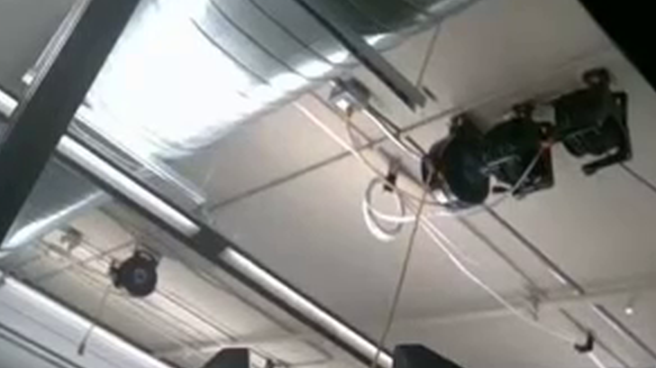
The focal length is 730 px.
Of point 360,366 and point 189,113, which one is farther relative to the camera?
point 360,366

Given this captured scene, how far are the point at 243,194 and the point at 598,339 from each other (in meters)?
1.492

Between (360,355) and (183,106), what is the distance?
1.790 m

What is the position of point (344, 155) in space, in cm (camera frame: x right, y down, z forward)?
(4.9, -8.8, 241.8)

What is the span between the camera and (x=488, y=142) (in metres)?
2.148

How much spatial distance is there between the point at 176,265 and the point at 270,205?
0.889 metres

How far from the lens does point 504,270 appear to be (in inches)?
106.34

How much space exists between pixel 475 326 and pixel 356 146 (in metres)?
1.112

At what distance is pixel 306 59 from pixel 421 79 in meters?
0.588

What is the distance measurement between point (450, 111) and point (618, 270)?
2.894 ft

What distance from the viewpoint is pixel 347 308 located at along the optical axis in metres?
3.192

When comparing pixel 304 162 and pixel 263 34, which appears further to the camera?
pixel 304 162

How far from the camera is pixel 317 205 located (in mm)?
2655

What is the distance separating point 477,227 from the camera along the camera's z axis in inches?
100.22

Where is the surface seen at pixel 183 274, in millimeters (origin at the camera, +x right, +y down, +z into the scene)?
(-700, 438, 3451)

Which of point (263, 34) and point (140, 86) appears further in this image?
point (140, 86)

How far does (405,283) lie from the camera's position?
291.1 cm

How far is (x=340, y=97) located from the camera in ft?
7.283

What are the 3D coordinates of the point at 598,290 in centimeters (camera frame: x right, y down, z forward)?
(95.1, 38.2, 266.5)

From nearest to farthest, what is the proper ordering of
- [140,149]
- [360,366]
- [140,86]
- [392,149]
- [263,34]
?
1. [263,34]
2. [140,86]
3. [140,149]
4. [392,149]
5. [360,366]

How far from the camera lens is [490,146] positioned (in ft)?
7.017

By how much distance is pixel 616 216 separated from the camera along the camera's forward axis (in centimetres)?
234.6

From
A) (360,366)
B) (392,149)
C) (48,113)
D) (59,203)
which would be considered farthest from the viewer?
(360,366)
